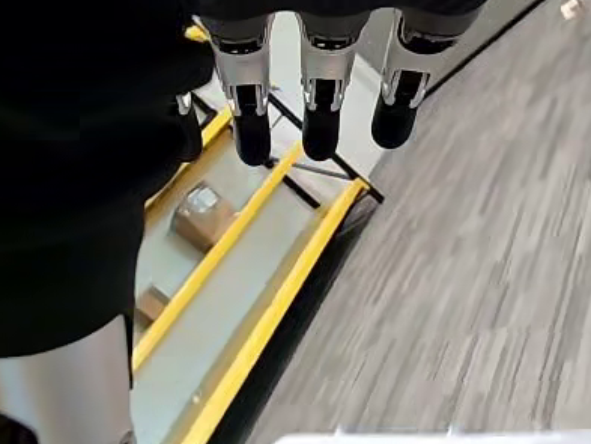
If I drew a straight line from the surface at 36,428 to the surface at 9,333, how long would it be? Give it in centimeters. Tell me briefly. Straight line: 2 cm.
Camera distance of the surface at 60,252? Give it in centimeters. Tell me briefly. 6 cm.
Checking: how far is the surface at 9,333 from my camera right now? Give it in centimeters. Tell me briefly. I'd say 6 cm.
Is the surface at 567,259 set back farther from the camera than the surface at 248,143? yes
